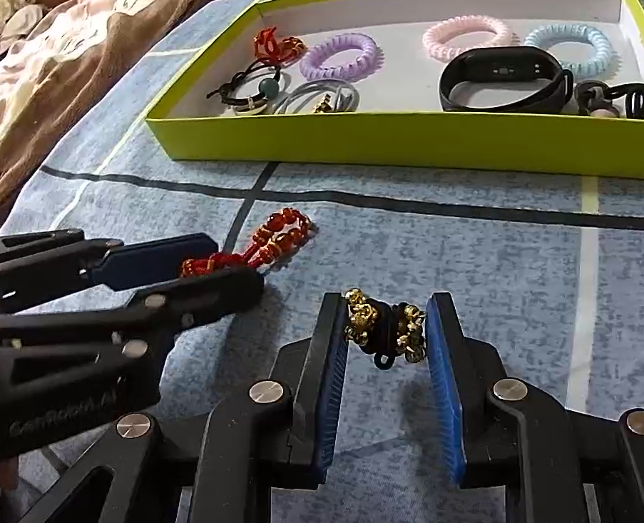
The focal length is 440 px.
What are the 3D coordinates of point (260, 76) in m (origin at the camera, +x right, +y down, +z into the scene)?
(-0.046, -0.127, 0.287)

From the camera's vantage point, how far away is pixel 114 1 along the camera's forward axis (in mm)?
999

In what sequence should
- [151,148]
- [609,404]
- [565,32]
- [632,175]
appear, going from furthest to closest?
[151,148] > [565,32] > [632,175] > [609,404]

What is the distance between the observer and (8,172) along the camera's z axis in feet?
1.709

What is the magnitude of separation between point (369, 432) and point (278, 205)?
11.4 cm

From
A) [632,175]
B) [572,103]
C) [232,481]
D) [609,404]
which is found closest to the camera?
[232,481]

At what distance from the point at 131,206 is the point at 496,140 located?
0.677ft

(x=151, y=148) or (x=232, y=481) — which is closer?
(x=232, y=481)

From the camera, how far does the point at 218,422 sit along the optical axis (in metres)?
0.076

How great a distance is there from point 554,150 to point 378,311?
0.097 metres

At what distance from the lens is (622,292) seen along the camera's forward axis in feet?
0.412

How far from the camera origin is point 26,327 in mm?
111

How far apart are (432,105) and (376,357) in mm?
142

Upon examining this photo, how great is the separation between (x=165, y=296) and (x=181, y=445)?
7.7 cm

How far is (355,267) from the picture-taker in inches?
6.78

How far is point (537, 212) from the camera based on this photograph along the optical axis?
0.155 m

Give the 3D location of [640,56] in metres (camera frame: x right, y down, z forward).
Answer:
(0.165, -0.104, 0.167)

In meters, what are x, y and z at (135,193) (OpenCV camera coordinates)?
(-0.117, -0.039, 0.254)

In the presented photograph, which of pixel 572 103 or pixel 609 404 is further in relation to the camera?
pixel 572 103

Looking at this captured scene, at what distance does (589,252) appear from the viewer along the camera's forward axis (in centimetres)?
13.8

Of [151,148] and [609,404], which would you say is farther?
[151,148]

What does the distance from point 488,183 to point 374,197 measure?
0.050 meters

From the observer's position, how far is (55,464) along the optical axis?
6.25 inches
